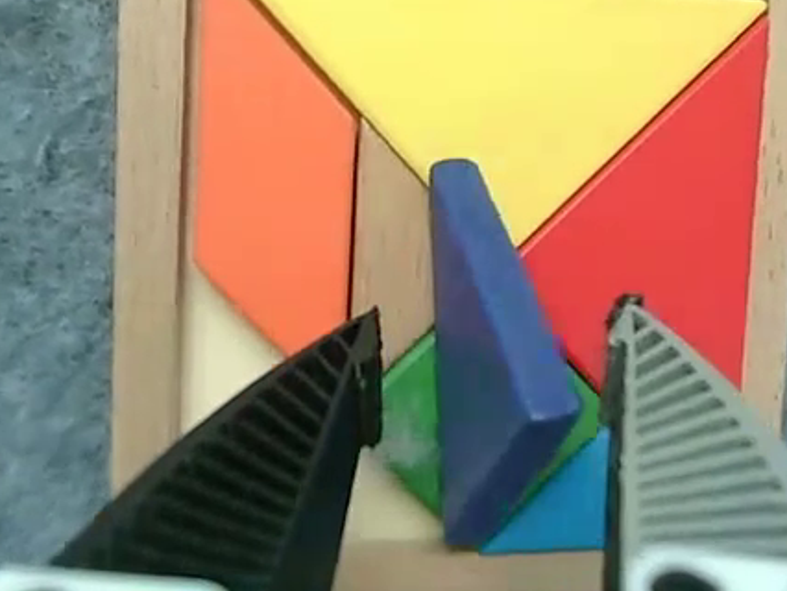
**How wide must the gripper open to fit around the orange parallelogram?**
Looks like 2.6 centimetres.

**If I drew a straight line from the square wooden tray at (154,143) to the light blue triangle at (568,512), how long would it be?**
It comes to 9.5 centimetres.

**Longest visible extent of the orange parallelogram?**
Somewhere around 5.0 centimetres.

